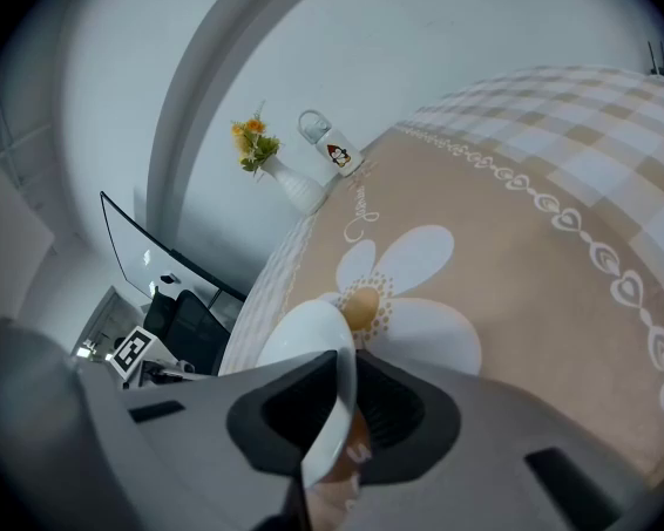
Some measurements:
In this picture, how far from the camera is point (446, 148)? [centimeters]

18.3

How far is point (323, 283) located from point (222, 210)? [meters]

0.977

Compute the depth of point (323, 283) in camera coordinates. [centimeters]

22.9

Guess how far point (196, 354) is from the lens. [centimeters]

84.0

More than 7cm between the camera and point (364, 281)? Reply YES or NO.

YES

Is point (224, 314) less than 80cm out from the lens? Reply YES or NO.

NO

